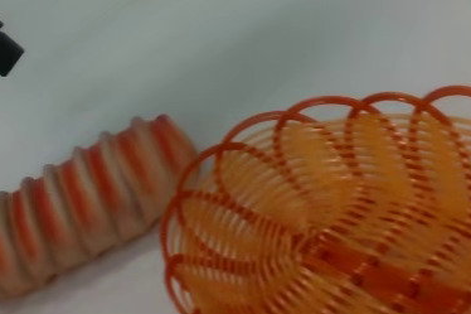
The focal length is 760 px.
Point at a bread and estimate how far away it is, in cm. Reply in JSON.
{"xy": [66, 208], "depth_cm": 38.3}
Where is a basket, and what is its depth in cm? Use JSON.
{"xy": [365, 221], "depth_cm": 32.9}
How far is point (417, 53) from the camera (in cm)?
41.4
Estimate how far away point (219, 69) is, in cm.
48.7
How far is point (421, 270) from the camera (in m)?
0.299
